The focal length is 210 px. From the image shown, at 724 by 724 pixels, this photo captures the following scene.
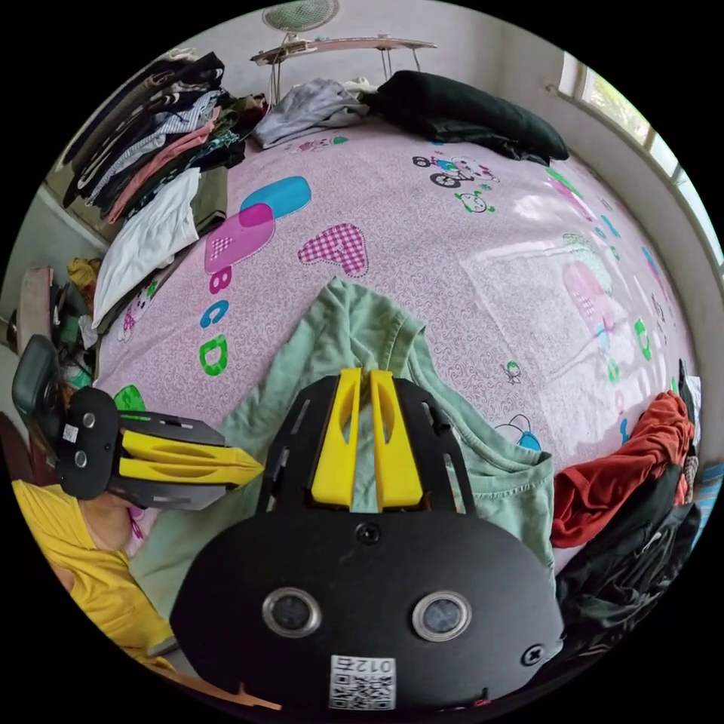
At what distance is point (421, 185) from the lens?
0.376 meters

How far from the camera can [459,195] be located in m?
0.363

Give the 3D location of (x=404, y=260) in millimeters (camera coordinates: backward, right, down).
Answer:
(-321, 72, -181)

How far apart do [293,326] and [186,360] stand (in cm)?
21.8

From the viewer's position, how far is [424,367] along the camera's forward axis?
0.274 m

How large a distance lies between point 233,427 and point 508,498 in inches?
15.83

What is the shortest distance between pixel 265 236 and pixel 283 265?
112 mm

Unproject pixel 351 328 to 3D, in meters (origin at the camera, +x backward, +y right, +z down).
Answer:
(-0.272, -0.014, -0.054)

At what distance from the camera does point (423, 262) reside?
1.046ft

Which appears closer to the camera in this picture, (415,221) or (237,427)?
(237,427)

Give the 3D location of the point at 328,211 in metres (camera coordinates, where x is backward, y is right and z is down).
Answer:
(-0.365, -0.069, -0.327)

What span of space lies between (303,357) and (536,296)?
0.415 metres

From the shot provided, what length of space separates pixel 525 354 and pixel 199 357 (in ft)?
1.769

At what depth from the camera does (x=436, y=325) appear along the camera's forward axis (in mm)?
294

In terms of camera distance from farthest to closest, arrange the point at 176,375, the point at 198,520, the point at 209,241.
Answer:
the point at 209,241
the point at 176,375
the point at 198,520

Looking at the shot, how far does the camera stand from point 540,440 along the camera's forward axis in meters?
0.249

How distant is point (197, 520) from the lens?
0.230 m

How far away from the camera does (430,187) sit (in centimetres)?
37.3

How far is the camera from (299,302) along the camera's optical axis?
313mm

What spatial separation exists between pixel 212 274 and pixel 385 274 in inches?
13.88

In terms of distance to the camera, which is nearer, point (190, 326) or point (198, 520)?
point (198, 520)

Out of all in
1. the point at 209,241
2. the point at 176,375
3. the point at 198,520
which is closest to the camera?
the point at 198,520

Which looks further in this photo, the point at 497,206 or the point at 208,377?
the point at 497,206
